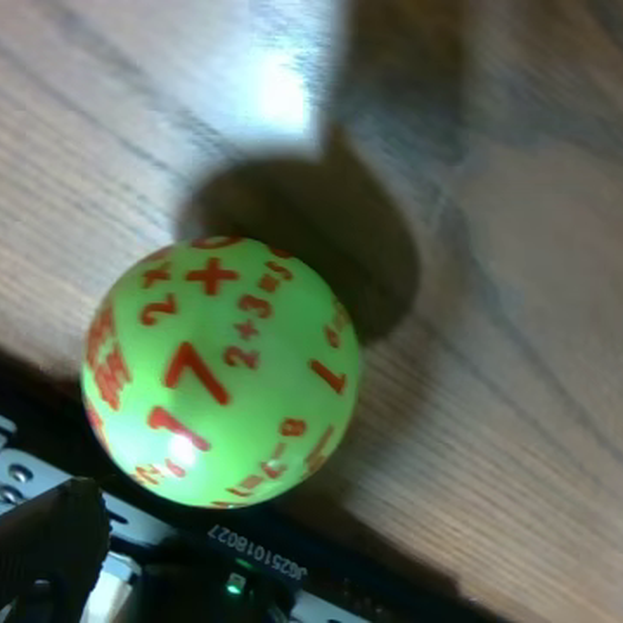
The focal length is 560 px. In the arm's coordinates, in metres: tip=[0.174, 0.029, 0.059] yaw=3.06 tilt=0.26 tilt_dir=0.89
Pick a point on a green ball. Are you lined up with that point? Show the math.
Green ball: at (222, 371)
Where the gripper would land: (401, 266)
Error right in the picture ~ -0.031 m
Error up in the picture ~ 0.004 m
Picture right, in the arm's axes = (cos(yaw), sin(yaw)) = (cos(3.06), sin(3.06)) = (-0.997, 0.082)
Picture up, in the arm's axes = (-sin(yaw), cos(yaw)) = (-0.082, -0.997)
Move = error right * picture right + error up * picture up = -0.031 * (-0.997, 0.082) + 0.004 * (-0.082, -0.997) = (0.031, -0.007) m
Target = tip + move = (0.174, 0.029) + (0.031, -0.007) = (0.205, 0.022) m
Distance to move = sqrt(0.031**2 + (-0.007)**2) = 0.032 m
Lined up (within 0.02 m)? 0.032 >= 0.02, so no
